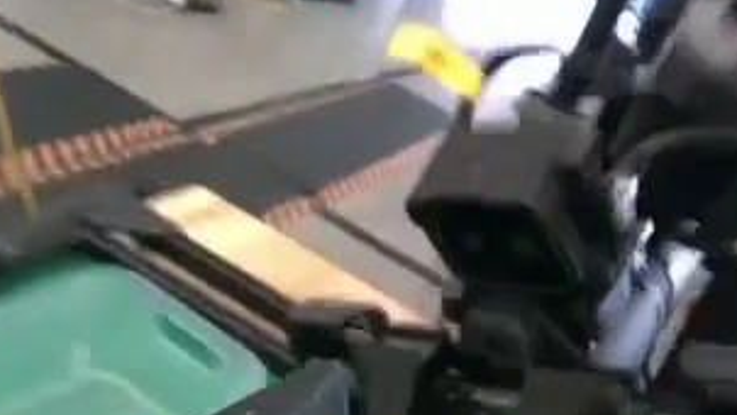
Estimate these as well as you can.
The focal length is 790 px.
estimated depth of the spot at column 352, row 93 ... 3.63 m
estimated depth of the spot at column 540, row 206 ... 0.22 m
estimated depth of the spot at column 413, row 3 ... 5.09 m
